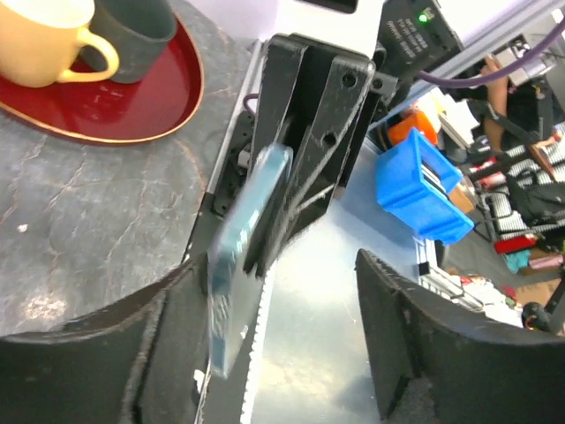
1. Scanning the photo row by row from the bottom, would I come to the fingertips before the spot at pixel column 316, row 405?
No.
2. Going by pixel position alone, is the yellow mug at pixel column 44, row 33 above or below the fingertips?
Above.
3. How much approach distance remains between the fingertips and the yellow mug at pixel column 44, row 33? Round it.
0.22 m.
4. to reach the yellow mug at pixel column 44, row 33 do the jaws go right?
No.
